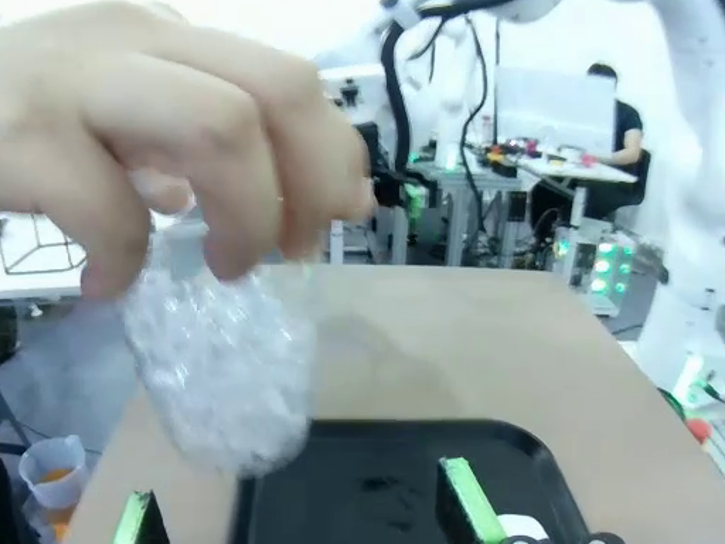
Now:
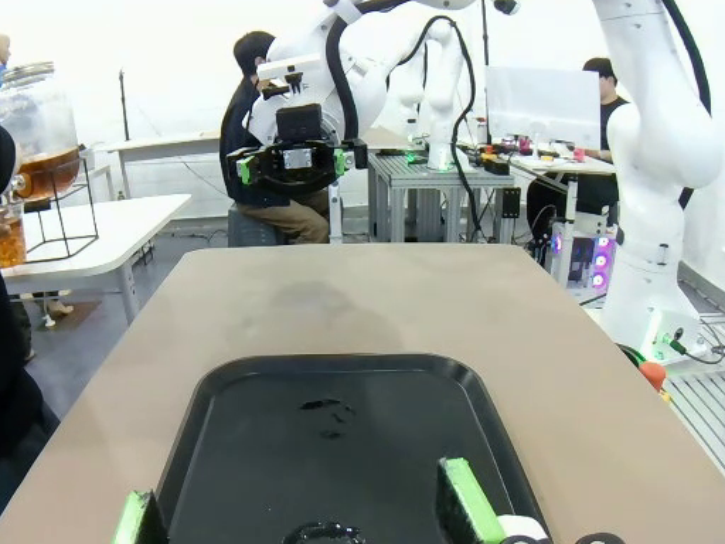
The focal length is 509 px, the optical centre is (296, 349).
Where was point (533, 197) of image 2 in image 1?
[537, 199]
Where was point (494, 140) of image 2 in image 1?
[500, 140]
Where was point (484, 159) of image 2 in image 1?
[492, 160]
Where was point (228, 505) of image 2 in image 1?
out of view
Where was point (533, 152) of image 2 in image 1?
[541, 155]
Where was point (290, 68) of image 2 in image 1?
[348, 81]
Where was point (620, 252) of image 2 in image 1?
[663, 292]
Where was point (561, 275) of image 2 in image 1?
[562, 281]
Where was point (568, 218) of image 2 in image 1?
[573, 224]
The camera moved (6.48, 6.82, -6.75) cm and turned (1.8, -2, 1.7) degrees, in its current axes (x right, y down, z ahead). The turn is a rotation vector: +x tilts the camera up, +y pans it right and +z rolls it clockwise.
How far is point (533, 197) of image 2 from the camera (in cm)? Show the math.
Match in image 1: (537, 199)
Lens distortion: too large to triangulate
Depth ≈ 260.0 cm
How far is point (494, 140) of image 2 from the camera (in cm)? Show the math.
Match in image 1: (500, 140)
Lens distortion: too large to triangulate
Depth ≈ 248.3 cm
